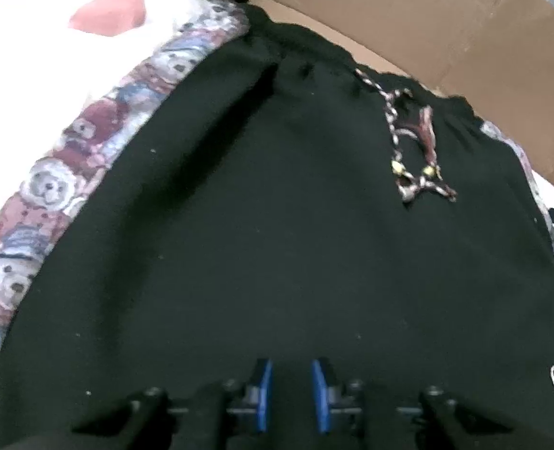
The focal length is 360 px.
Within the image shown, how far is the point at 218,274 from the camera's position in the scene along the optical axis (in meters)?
0.177

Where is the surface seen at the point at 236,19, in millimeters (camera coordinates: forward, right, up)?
(235, -30, 153)

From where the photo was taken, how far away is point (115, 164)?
18.5 centimetres

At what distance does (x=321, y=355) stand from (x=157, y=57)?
0.664 feet

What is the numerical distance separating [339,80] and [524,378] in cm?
25.7

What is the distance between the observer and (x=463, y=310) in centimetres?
20.5

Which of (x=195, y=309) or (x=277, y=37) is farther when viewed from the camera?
(x=277, y=37)

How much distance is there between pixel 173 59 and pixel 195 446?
0.706 feet

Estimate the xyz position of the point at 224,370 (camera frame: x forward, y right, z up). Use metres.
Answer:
(0.154, -0.024, -0.065)

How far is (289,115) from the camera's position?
0.242 meters

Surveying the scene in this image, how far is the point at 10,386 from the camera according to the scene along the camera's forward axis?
0.121 meters

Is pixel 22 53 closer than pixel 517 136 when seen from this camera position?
Yes

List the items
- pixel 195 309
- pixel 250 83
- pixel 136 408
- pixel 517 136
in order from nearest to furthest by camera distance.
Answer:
pixel 136 408
pixel 195 309
pixel 250 83
pixel 517 136

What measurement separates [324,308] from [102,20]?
0.870 feet

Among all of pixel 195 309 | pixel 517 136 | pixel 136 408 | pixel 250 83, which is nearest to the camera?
pixel 136 408

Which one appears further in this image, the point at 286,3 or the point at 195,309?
the point at 286,3

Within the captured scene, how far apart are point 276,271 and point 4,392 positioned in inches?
5.94

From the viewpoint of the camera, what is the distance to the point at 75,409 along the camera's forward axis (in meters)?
0.126

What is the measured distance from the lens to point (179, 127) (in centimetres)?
19.7

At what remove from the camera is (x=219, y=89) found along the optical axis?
0.214 m

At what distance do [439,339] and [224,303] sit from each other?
0.412 feet

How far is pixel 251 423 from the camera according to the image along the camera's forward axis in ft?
0.288

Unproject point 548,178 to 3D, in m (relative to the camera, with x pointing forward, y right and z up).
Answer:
(0.383, 0.356, 0.080)
